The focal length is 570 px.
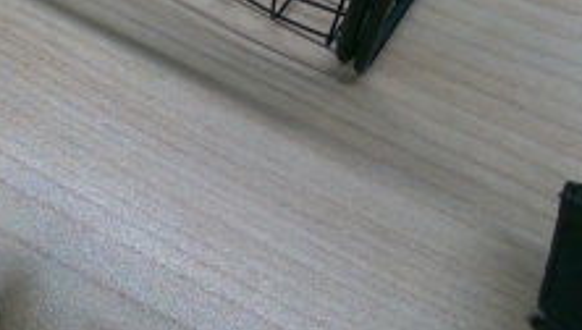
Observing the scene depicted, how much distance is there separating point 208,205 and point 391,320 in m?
0.037

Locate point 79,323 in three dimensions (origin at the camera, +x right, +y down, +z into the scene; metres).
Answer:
(-0.035, 0.026, 0.091)

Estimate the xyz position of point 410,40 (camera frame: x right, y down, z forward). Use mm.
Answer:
(25, -26, 125)

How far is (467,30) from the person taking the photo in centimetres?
12.8

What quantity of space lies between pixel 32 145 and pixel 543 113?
0.100m

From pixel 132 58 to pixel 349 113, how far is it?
4.6 centimetres

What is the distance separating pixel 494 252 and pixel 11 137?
9.1 cm

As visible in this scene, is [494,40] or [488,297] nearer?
[488,297]

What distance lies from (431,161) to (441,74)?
0.068ft

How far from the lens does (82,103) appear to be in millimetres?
110

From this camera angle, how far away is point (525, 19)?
13.1 cm

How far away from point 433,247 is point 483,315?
0.013 m

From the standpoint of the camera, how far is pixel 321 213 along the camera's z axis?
105 millimetres

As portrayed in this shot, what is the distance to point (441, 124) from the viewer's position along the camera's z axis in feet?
0.381

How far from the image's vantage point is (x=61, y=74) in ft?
0.368

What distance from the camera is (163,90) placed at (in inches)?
4.45

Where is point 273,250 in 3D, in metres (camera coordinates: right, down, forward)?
(-0.003, 0.015, 0.100)

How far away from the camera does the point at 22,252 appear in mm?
95

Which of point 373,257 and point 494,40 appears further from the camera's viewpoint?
point 494,40

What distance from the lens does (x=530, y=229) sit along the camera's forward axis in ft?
0.354
